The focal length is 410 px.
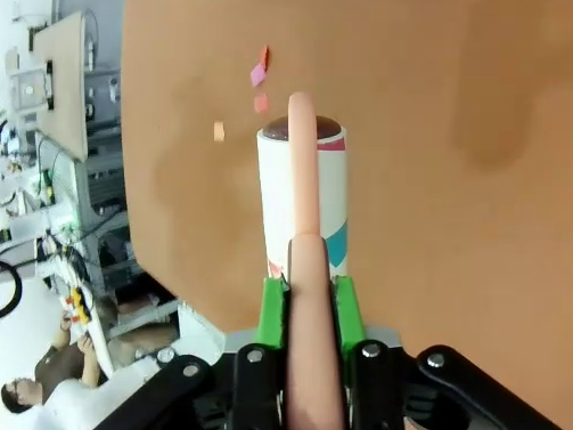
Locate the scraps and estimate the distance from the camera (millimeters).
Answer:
(261, 74), 486 millimeters

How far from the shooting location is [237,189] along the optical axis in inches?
22.52

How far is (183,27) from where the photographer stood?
593 mm

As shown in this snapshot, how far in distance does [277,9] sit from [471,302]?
38.1 centimetres

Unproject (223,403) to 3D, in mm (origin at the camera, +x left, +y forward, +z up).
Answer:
(18, 107, -52)

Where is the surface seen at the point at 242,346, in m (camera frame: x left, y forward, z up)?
(0.014, 0.122, -0.040)

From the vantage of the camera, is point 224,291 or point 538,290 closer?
point 538,290

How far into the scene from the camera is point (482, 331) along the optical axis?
1.129 feet

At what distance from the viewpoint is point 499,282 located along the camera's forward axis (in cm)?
32.5

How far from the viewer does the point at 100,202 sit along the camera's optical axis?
177.6 cm

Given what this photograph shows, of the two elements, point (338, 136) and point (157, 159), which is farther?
point (157, 159)

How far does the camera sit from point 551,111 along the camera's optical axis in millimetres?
261

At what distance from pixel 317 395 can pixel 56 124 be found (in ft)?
7.01

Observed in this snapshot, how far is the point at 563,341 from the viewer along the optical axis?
28.6cm

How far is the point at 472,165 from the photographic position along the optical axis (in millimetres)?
323

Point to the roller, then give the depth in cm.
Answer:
[303, 197], 17.1 cm

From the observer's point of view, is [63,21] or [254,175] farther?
[63,21]

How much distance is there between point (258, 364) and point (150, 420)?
0.111 feet

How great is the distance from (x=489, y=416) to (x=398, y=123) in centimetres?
31.8
